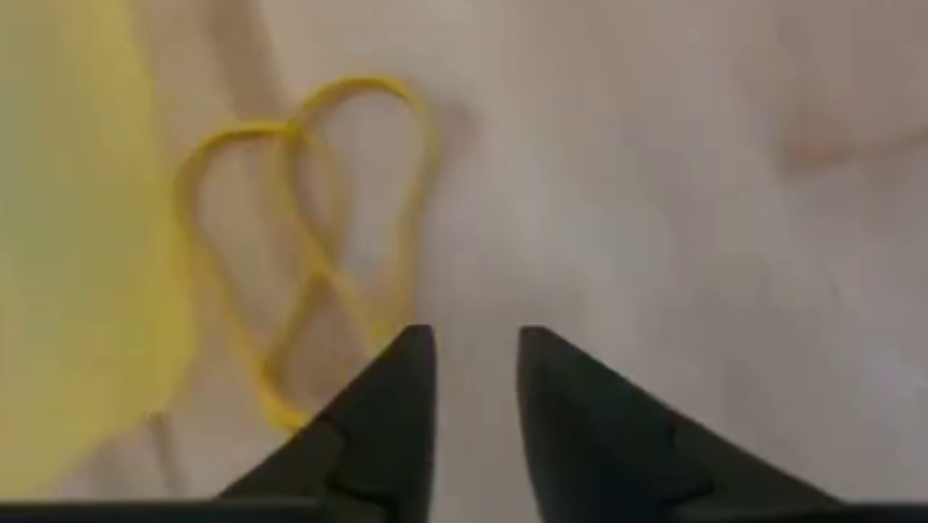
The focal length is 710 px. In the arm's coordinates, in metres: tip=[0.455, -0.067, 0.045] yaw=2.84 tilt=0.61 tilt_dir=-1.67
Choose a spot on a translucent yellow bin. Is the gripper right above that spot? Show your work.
Translucent yellow bin: at (75, 343)
Going straight down, the gripper lands at: (486, 366)
Error right in the picture ≈ -0.086 m
Error up in the picture ≈ 0.005 m
Picture right, in the arm's axes = (cos(yaw), sin(yaw)) = (cos(2.84), sin(2.84)) = (-0.955, 0.297)
Picture up, in the arm's axes = (-sin(yaw), cos(yaw)) = (-0.297, -0.955)
Move = error right · picture right + error up · picture up = -0.086 · (-0.955, 0.297) + 0.005 · (-0.297, -0.955) = (0.081, -0.030) m
Goal = tip + move = (0.455, -0.067) + (0.081, -0.030) = (0.536, -0.097) m
Distance to move = √(0.081² + (-0.030)²) = 0.086 m
Lined up (within 0.02 m)? 0.086 ≥ 0.02, so no
